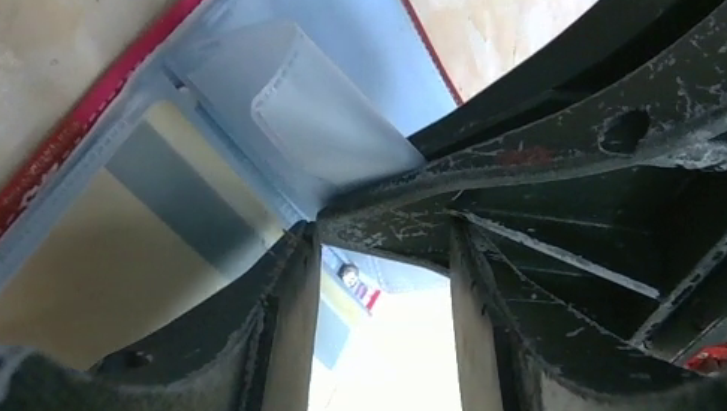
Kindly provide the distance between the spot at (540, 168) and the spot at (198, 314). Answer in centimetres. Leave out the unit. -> 6.5
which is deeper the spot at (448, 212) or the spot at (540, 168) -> spot at (448, 212)
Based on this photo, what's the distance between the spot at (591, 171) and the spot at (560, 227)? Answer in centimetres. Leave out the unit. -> 2.9
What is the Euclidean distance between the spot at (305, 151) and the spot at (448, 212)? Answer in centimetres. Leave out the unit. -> 3.4
